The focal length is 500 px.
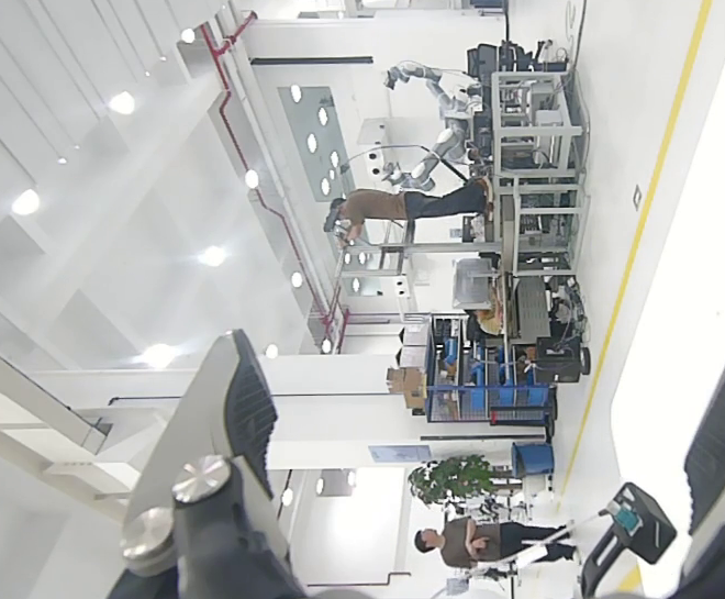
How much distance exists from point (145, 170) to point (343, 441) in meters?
3.220

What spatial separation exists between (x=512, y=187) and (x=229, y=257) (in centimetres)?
329.3

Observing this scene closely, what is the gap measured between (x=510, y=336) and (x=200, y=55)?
4.170 metres

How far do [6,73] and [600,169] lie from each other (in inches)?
140.92

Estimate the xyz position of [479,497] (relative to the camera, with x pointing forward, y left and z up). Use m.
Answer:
(5.974, -1.515, -2.495)

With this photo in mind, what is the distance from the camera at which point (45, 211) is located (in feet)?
13.504

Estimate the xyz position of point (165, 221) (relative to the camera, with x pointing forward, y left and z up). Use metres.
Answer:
(5.107, 1.700, 0.722)

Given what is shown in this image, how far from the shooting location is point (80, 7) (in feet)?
10.996

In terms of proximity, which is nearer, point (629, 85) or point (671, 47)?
point (671, 47)

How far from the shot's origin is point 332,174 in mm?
6609

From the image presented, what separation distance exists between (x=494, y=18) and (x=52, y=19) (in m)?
4.328

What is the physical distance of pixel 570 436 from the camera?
4598 mm

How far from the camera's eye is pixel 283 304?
699.0cm

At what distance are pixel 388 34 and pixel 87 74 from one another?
3.520 metres

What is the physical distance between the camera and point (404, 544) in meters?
6.476

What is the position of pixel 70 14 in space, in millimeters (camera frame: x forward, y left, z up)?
(3301, 1567, 1624)

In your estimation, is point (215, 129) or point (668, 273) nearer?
point (668, 273)

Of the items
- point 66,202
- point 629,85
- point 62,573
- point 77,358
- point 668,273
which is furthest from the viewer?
point 62,573

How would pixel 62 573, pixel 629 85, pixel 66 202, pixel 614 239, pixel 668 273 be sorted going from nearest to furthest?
pixel 668 273 < pixel 629 85 < pixel 614 239 < pixel 66 202 < pixel 62 573

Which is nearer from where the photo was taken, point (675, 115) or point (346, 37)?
point (675, 115)

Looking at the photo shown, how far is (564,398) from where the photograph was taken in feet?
16.581

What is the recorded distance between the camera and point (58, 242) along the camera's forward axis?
13.147 feet

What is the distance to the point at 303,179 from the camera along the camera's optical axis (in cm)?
668.1
